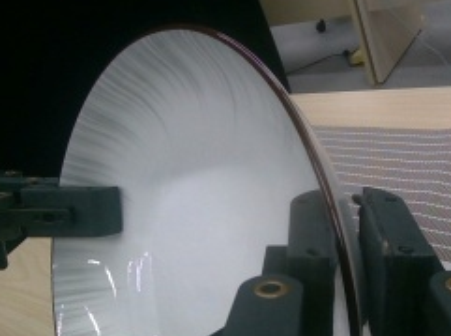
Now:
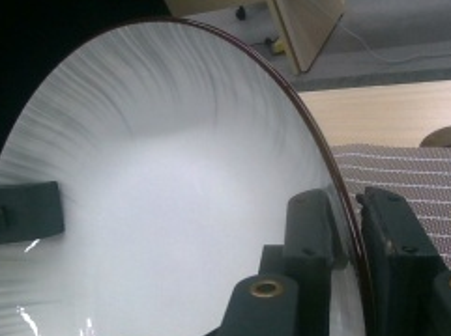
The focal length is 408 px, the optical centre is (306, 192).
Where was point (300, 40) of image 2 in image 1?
[379, 52]
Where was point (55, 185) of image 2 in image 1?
moved
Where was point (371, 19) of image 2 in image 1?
[449, 35]
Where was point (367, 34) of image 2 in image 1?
[445, 50]
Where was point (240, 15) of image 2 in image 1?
[320, 28]
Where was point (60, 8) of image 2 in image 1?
[179, 16]
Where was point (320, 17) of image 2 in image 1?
[400, 32]
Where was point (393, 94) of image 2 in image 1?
out of view
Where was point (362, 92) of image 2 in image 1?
out of view
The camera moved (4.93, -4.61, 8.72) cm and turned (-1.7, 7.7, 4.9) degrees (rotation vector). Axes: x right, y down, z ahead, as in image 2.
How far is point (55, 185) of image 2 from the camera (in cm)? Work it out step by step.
In image 1: it moved, so can't triangulate
Estimated depth ≈ 17.5 cm
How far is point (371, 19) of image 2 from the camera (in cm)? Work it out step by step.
In image 1: (449, 35)
Lens distortion: small
Without the rotation = (449, 35) rotated by (1.7, -7.7, -4.9) degrees = (377, 18)
Disparity in x = 377 − 371 = 6 px, too small to triangulate
Estimated depth ≈ 199.6 cm
